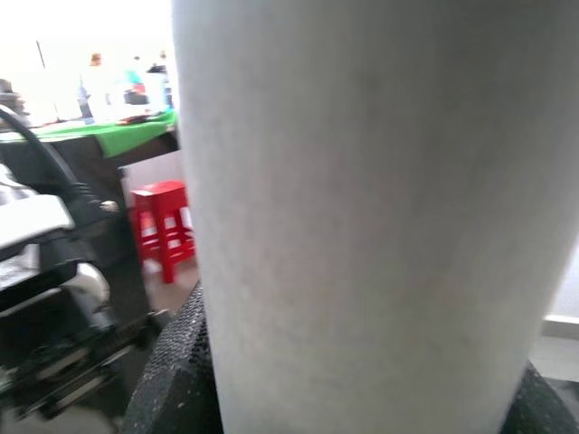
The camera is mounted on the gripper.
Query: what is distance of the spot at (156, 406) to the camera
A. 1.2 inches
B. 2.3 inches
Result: B
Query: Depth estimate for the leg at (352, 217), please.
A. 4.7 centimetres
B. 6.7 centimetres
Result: A
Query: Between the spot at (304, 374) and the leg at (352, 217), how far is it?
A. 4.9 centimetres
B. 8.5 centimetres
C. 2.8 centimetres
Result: C
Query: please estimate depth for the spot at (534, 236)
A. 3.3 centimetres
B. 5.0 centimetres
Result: B
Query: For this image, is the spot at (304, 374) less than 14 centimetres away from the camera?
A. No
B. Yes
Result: B
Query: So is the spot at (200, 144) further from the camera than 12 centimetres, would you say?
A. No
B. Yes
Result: A
